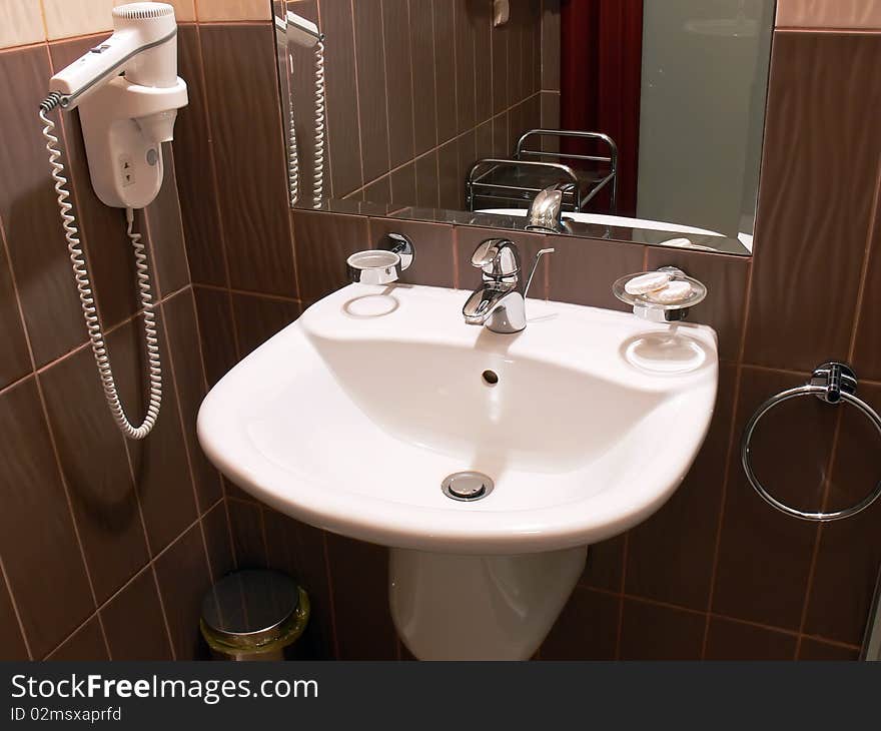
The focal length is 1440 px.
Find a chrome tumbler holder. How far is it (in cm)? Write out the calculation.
Location: (381, 260)
Edges: (348, 277), (412, 245)
Apparent span = sqrt((412 - 348)^2 + (277 - 245)^2) = 72 px
True span: about 8.9 cm
Depth = focal length * true span / apparent span = 1440 * 8.9 / 72 = 178.0 cm
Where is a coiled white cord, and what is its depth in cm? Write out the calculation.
Location: (88, 294)
Edges: (46, 99), (148, 433)
Apparent span = sqrt((148 - 46)^2 + (433 - 99)^2) = 349 px
True span: about 43.2 cm
Depth = focal length * true span / apparent span = 1440 * 43.2 / 349 = 178.2 cm
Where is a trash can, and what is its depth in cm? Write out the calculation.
Location: (253, 616)
Edges: (201, 629), (308, 602)
Apparent span = sqrt((308 - 201)^2 + (629 - 602)^2) = 110 px
True span: about 16.0 cm
Depth = focal length * true span / apparent span = 1440 * 16.0 / 110 = 209.5 cm
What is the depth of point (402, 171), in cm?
180.6
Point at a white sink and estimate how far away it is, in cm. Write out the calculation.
Location: (443, 417)
Edges: (198, 429), (695, 453)
Apparent span = sqrt((695 - 198)^2 + (453 - 429)^2) = 498 px
True span: about 58.0 cm
Depth = focal length * true span / apparent span = 1440 * 58.0 / 498 = 167.7 cm
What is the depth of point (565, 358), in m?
1.654
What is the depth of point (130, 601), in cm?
195.2
